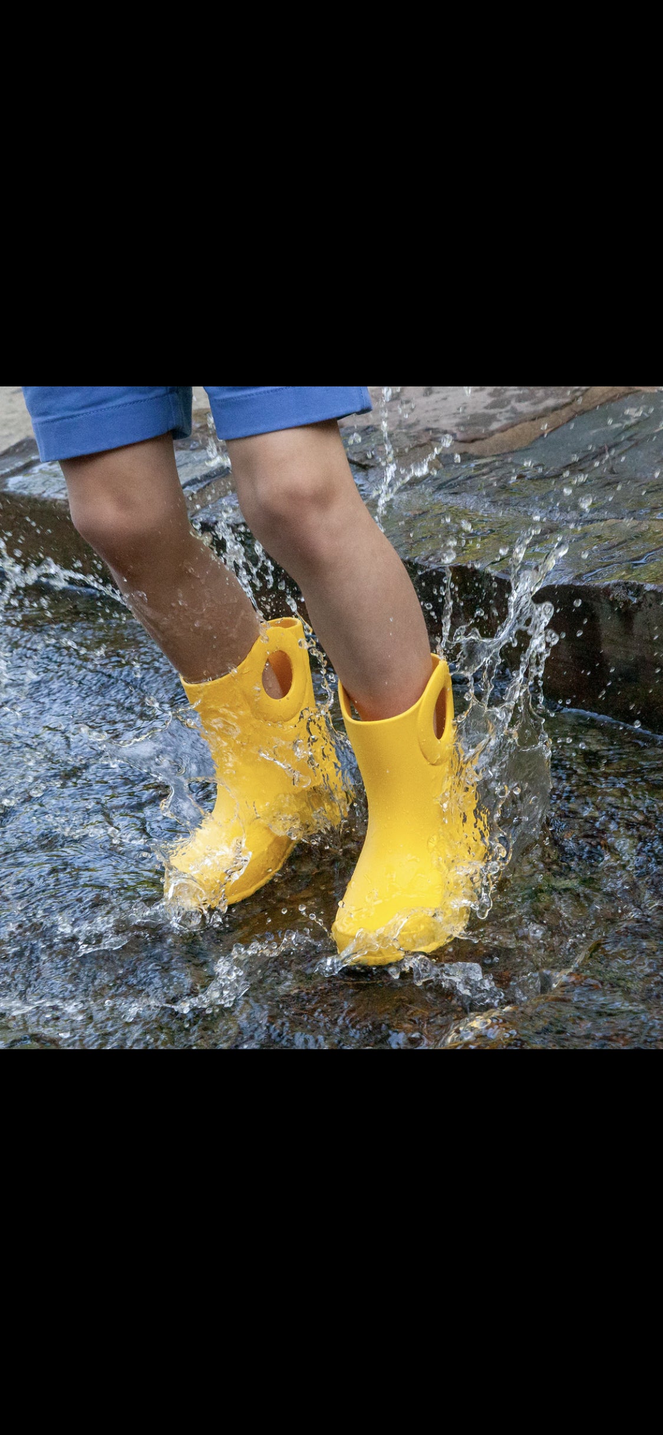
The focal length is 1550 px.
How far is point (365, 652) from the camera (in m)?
0.998
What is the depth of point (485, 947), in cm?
103.8
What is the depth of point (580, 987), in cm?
96.9
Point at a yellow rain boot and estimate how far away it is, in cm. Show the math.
Location: (412, 833)
Edge pixels: (398, 959), (432, 655)
Span in the image = sqrt((432 - 398)^2 + (959 - 655)^2) = 306 px
True span ≈ 21.0 cm
Depth = focal length * true span / span in the image = 1550 * 21.0 / 306 = 106.4 cm
